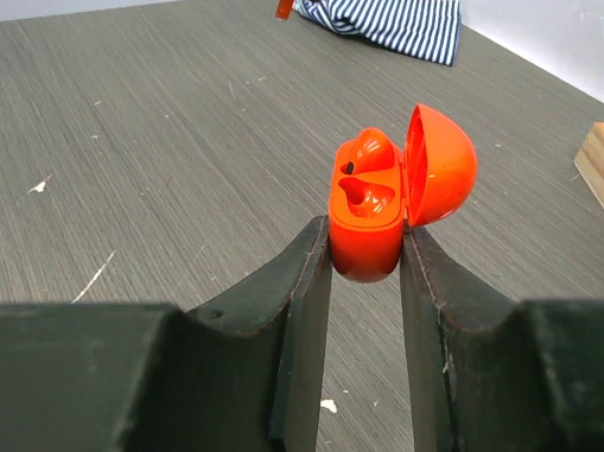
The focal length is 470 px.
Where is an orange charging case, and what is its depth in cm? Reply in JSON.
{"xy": [385, 185], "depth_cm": 13.0}
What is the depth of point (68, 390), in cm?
3.1
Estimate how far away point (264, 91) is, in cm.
50.6
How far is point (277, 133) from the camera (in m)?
0.454
